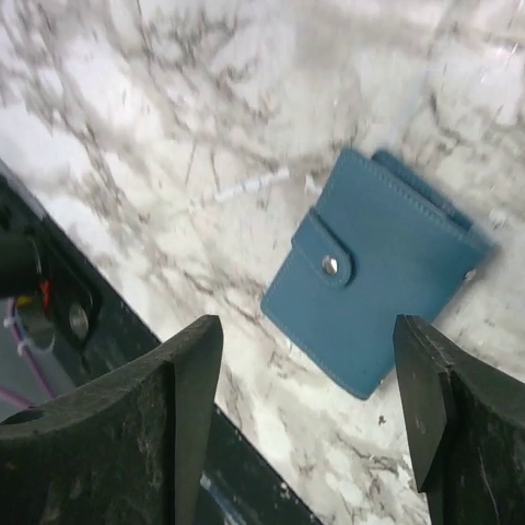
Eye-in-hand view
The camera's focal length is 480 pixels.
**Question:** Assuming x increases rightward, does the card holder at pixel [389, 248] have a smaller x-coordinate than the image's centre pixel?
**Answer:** no

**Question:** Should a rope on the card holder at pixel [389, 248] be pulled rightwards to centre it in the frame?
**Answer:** no

